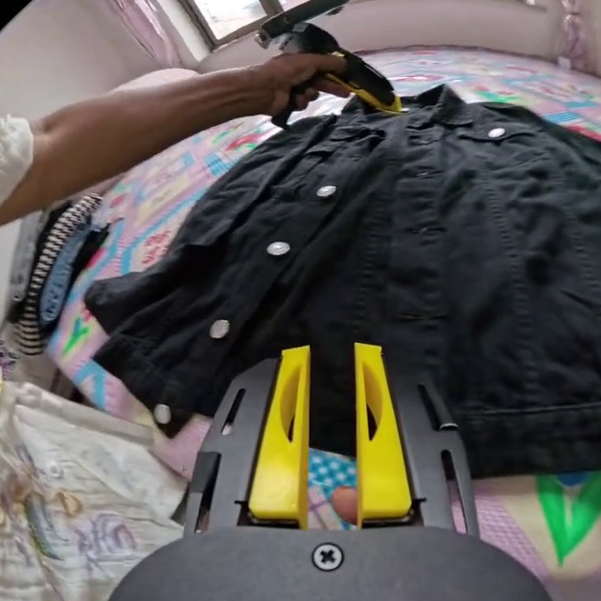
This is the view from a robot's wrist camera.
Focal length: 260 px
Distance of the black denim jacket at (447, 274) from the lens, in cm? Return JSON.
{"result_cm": 26.7}
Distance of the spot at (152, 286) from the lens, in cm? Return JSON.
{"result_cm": 44.2}
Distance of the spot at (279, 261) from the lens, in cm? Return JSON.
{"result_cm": 37.8}
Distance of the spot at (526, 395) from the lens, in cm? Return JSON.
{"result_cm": 17.1}
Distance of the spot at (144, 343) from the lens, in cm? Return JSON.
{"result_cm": 39.5}
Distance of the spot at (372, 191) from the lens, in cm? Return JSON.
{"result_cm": 39.9}
